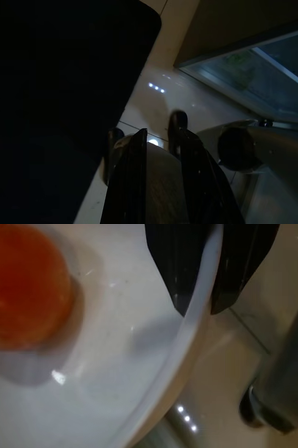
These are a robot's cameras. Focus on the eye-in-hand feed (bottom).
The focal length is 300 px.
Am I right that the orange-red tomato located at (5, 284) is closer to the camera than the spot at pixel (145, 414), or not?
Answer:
No
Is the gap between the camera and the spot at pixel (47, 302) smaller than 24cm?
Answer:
Yes
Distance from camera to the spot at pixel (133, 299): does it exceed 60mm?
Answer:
Yes
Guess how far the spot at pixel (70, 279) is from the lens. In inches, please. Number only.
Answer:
6.4
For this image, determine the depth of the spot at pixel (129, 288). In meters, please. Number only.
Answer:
0.149
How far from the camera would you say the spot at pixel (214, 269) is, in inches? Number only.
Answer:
2.7
